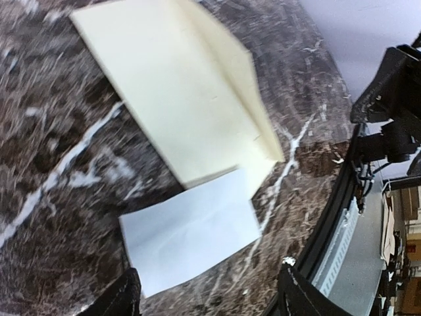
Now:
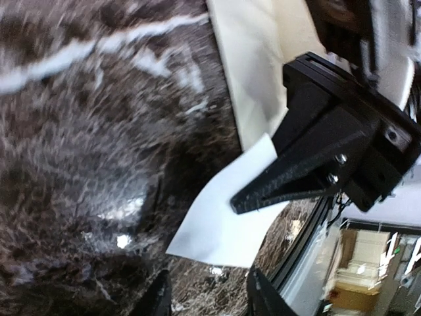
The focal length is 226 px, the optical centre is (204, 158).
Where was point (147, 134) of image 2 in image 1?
[99, 228]
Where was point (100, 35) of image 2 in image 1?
[42, 182]
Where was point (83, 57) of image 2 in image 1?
[38, 201]
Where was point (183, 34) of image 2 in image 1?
[99, 140]
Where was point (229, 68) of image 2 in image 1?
[155, 138]
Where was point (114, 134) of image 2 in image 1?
[77, 238]
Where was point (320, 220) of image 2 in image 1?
[344, 203]
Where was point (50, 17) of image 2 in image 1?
[9, 186]
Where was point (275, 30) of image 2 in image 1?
[207, 59]
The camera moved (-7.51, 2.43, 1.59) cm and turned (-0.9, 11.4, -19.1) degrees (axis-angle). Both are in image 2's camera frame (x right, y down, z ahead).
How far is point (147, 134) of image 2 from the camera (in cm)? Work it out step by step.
Match in image 1: (99, 228)
Lens distortion: too large to triangulate
Depth ≈ 9.4 cm
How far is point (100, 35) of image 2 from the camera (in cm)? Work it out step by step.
Match in image 1: (42, 182)
Lens distortion: too large to triangulate
Depth ≈ 7.3 cm
